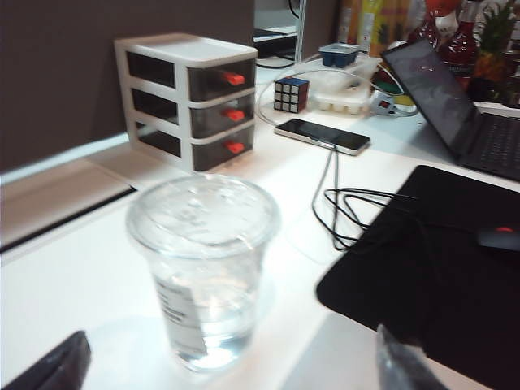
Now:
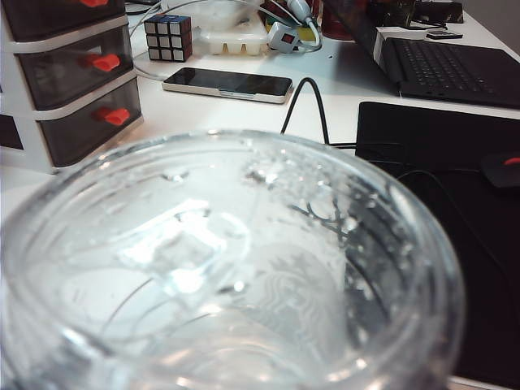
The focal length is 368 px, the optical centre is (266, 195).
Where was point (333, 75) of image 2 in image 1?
[412, 139]
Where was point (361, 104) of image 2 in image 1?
[417, 166]
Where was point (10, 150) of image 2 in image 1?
[174, 157]
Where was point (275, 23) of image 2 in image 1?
[376, 92]
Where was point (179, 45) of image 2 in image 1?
[296, 101]
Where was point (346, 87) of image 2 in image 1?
[416, 151]
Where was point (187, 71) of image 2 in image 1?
[294, 121]
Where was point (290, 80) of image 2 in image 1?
[368, 139]
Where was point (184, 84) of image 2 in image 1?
[288, 130]
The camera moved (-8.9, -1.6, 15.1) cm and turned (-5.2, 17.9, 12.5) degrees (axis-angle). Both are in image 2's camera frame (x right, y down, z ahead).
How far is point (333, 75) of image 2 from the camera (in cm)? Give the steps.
Match in image 1: (412, 139)
Lens distortion: small
With the camera's turn undone = (412, 139) rotated by (5.2, -17.9, -12.5) degrees = (274, 92)
Parallax in x = 274 - 333 = -59 px
Pixels from centre = 274 - 266 = 8 px
Depth = (focal length · move right - pixels from centre · move ahead) / parallax = (368 · (-8.9) - 8 · 15.1) / (-59) = (-3275.2 - 120.8) / (-59) = -3396 / (-59) = 57.6 cm
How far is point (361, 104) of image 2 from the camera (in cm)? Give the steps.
Match in image 1: (417, 166)
Lens distortion: small
With the camera's turn undone = (417, 166) rotated by (5.2, -17.9, -12.5) degrees = (284, 117)
Parallax in x = 284 - 361 = -77 px
Pixels from centre = 284 - 266 = 18 px
Depth = (focal length · move right - pixels from centre · move ahead) / parallax = (368 · (-8.9) - 18 · 15.1) / (-77) = (-3275.2 - 271.8) / (-77) = -3547 / (-77) = 46.1 cm
